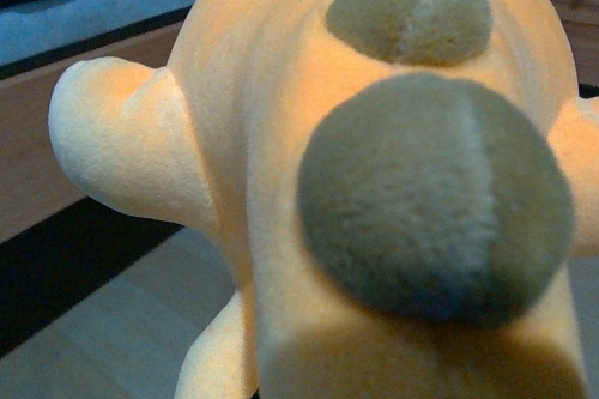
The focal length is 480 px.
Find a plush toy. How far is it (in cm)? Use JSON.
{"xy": [363, 115], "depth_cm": 5.4}
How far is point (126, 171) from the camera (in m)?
0.114
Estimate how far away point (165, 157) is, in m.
0.113
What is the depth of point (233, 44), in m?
0.104
